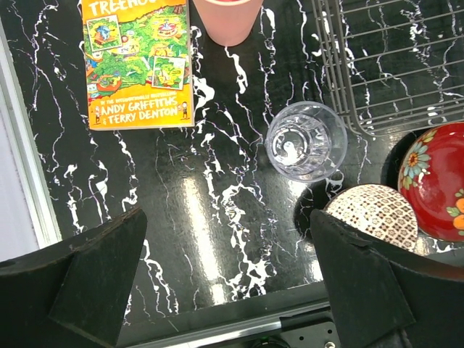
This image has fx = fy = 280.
Is the rack located at (392, 54) to the left or right of the book in the image? Format: JSON
Answer: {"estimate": "right"}
To place the red floral plate located at (431, 180) at the book, would a person move it down or up in the picture? Format: JSON
Answer: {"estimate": "up"}
Reply with right or left: which side of the book is the pink cup on in the image? Format: JSON
Answer: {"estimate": "right"}
